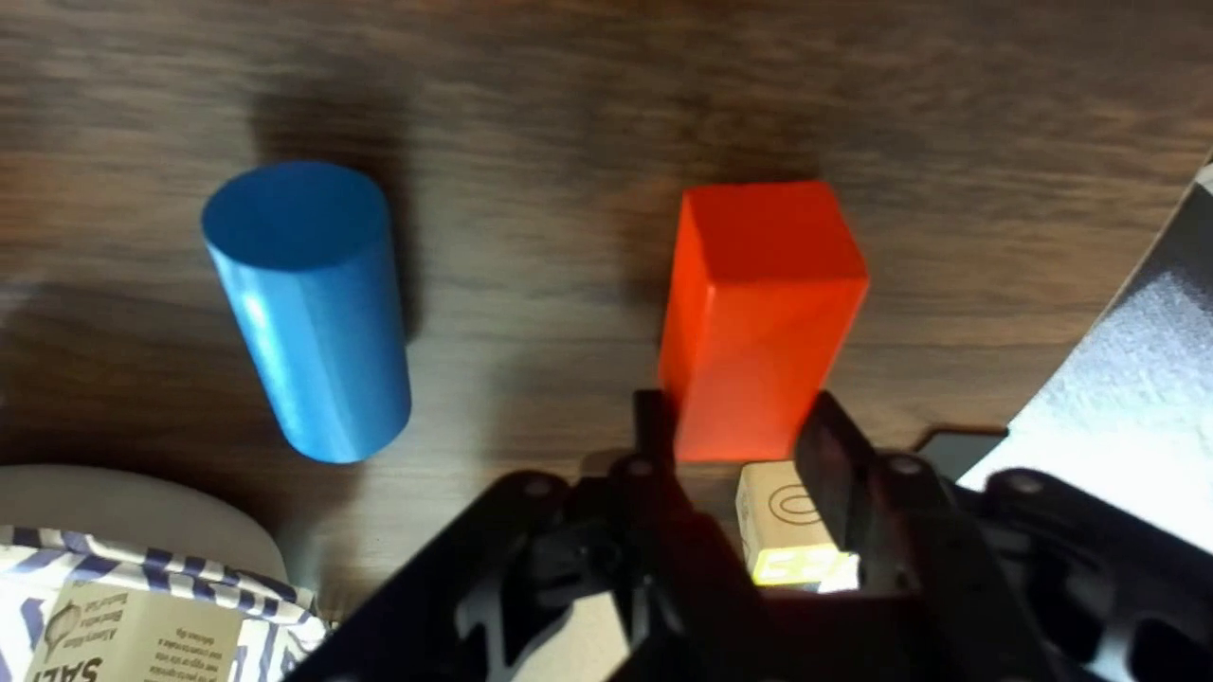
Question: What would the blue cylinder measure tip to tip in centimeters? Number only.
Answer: 6.4

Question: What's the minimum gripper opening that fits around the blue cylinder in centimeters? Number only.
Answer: 2.8

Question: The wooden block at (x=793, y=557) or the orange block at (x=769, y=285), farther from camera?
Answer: wooden block

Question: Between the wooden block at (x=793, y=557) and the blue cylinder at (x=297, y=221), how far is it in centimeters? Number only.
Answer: 17.1

